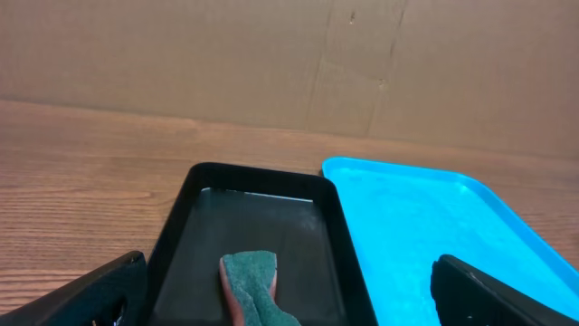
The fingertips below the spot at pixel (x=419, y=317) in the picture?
no

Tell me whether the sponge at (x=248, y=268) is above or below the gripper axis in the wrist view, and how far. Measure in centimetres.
13.3 cm down

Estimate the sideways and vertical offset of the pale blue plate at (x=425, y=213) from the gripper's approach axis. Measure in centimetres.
20.2 cm right; 18.8 cm down

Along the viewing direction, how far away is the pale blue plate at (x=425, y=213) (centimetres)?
44.0 cm

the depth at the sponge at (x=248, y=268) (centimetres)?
27.0 cm

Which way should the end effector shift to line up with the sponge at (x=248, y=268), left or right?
left

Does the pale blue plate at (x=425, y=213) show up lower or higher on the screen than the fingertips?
higher

